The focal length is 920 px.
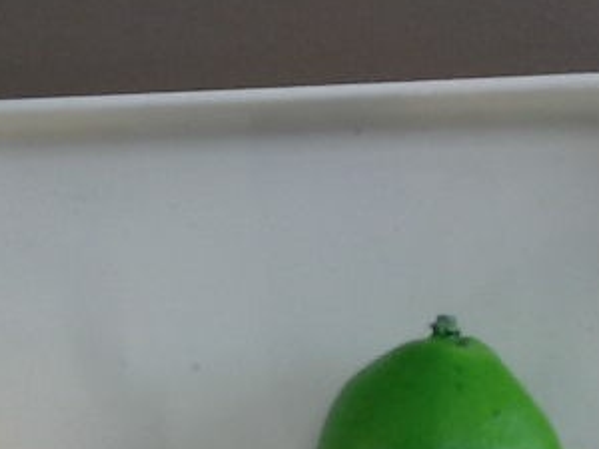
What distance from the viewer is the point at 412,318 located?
0.21 m

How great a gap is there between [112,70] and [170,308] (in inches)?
2.26

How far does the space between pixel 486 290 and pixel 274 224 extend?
0.164ft

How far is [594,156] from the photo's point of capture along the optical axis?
0.20 meters

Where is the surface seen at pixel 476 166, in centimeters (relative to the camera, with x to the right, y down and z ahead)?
(3.9, -1.3, 20.2)

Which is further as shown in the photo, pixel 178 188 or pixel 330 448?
pixel 178 188

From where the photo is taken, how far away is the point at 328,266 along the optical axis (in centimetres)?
21.0

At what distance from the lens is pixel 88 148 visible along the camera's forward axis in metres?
0.22

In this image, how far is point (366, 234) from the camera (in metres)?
0.21

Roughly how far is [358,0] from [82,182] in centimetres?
7.7

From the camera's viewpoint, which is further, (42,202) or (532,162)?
(42,202)

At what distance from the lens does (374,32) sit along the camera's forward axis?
0.20m

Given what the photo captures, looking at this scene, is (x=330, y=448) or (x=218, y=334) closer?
(x=330, y=448)

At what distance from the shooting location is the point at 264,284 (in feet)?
0.70

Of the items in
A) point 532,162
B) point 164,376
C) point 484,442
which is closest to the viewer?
point 484,442

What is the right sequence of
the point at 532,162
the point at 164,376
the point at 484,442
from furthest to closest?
the point at 164,376, the point at 532,162, the point at 484,442

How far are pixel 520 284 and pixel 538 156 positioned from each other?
29mm

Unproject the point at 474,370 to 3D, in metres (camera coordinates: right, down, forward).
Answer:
(0.034, 0.028, 0.178)

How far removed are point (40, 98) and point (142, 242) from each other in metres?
0.04

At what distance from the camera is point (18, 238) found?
0.22m

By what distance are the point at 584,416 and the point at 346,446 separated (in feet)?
0.20

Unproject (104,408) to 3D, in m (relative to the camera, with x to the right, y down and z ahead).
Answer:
(-0.046, 0.043, 0.224)

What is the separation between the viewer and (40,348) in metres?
0.23
